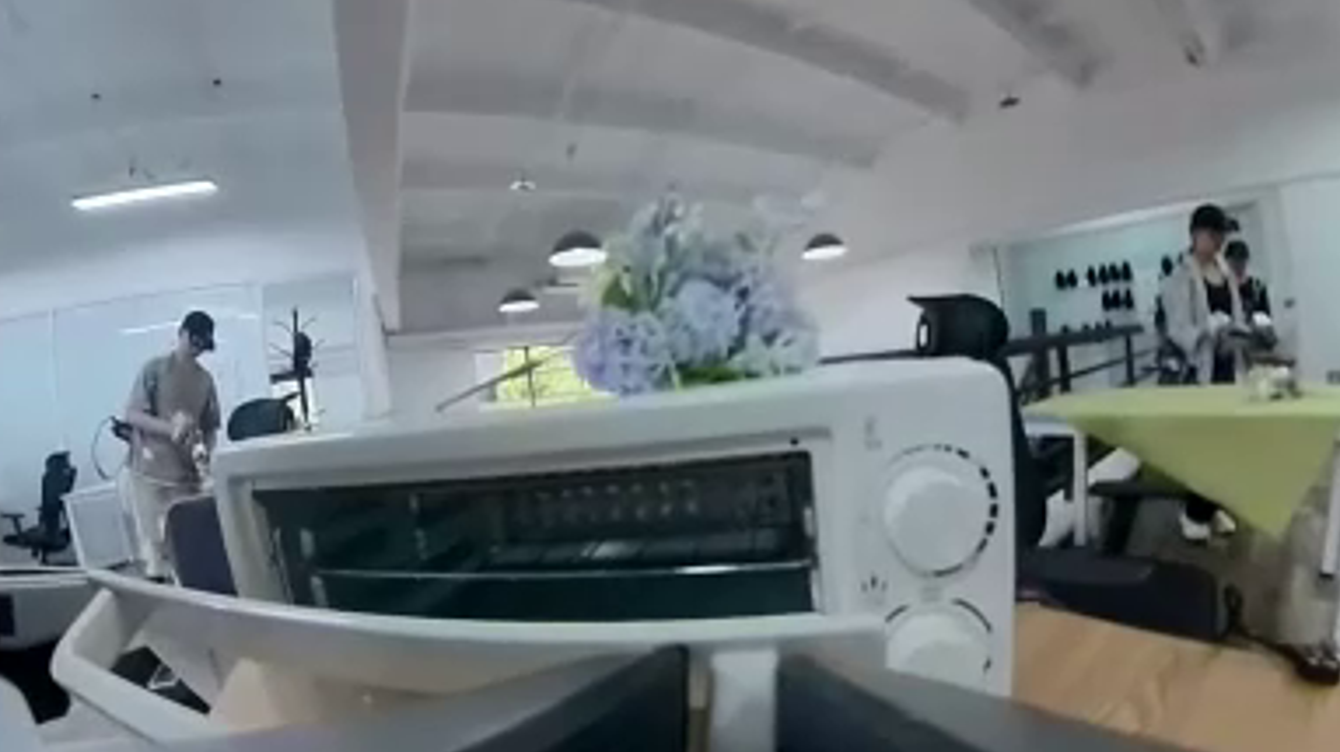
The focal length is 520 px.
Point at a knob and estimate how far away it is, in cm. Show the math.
Pixel: (935, 498)
Opposite edges: (937, 452), (937, 575)
Size in the image = 575 − 452 = 123 px
Actual size ≈ 4.7 cm
Depth = focal length × actual size / size in the image = 520 × 4.7 / 123 = 19.9 cm
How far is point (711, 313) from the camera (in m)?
0.253
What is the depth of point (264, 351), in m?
3.988
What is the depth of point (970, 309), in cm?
124.6
